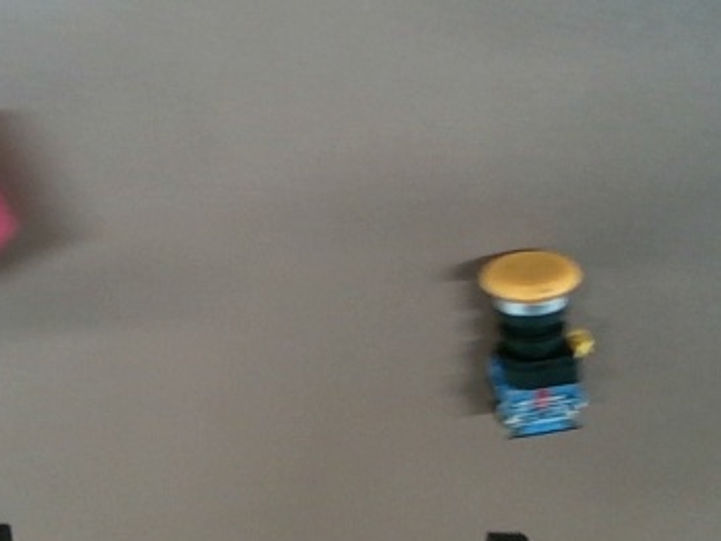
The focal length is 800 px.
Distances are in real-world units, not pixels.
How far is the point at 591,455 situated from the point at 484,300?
0.337 ft

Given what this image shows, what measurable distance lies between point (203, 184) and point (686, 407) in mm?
252

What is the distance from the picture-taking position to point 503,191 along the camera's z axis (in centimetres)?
34.9

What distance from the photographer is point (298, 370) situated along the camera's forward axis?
0.37 metres

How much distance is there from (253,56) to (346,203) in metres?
0.07

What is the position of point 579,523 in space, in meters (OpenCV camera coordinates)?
(0.111, 0.129, 0.417)

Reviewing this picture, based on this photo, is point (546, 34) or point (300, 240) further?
point (300, 240)

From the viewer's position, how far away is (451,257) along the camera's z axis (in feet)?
1.18

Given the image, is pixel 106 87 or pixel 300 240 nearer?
pixel 106 87

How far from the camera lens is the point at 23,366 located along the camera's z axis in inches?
14.19

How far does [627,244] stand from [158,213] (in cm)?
20.6

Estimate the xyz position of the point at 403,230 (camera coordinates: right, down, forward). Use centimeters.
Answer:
(1.8, -1.8, 35.2)

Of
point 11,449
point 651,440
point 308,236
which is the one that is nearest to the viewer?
point 308,236

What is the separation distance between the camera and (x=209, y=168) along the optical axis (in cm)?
33.4

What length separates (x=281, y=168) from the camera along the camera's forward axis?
0.34 meters

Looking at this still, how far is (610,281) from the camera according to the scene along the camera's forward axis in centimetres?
36.9

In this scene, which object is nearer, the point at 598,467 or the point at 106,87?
the point at 106,87

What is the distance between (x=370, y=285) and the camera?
1.182 feet

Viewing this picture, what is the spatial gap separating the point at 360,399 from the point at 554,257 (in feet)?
0.36

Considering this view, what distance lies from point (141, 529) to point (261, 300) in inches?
5.59

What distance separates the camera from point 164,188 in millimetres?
335

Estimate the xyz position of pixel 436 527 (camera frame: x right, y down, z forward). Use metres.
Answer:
(0.038, 0.131, 0.412)

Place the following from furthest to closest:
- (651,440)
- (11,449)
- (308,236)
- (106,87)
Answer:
(651,440), (11,449), (308,236), (106,87)
